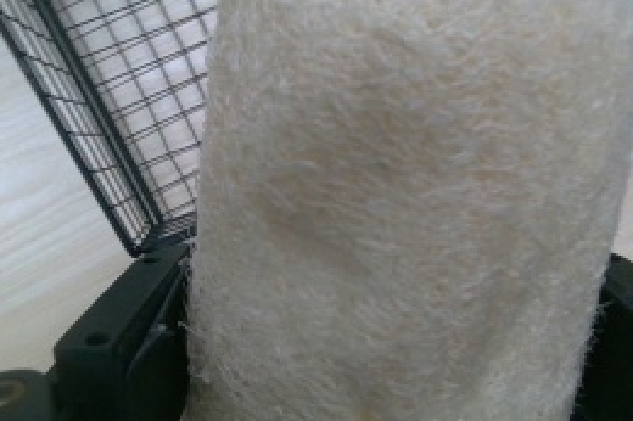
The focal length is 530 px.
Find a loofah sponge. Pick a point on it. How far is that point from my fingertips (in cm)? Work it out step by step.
Where the fingertips would meet: at (369, 278), depth ≈ 11.4 cm
Loofah sponge: at (424, 74), depth ≈ 5.3 cm
Ahead = object depth − fingertip depth = 5.3 − 11.4 = -6.1 cm
Right of the fingertips ≈ 0.1 cm
Down from the fingertips ≈ -2.4 cm
Distance = √(ahead² + right² + down²) = √((-6.1)² + 0.1² + (-2.4)²) = 6.6 cm
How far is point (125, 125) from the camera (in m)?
0.240
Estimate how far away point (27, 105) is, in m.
0.231
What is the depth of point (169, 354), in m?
0.077
